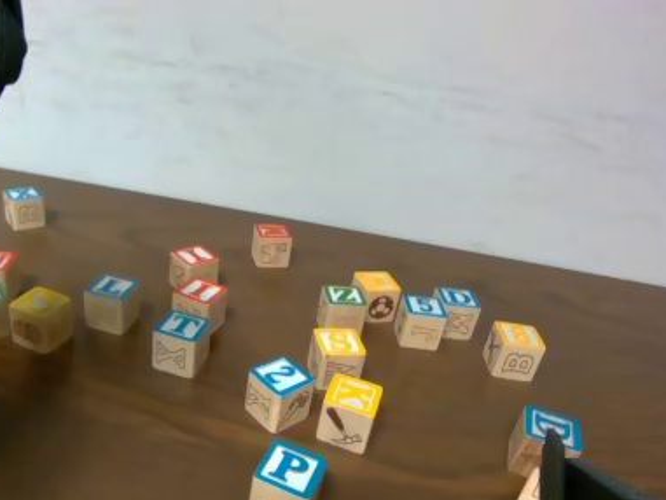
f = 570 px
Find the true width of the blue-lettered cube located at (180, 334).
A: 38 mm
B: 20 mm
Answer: A
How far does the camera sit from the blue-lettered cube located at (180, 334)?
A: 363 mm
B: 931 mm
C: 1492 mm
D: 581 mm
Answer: A
